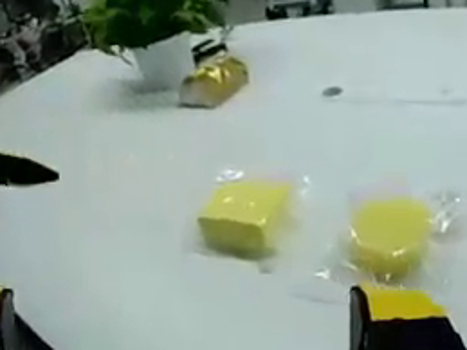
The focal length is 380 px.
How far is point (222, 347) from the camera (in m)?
0.296
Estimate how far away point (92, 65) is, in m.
1.693
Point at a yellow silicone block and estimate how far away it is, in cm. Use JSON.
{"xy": [240, 221], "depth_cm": 38.7}
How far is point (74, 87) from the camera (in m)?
1.410
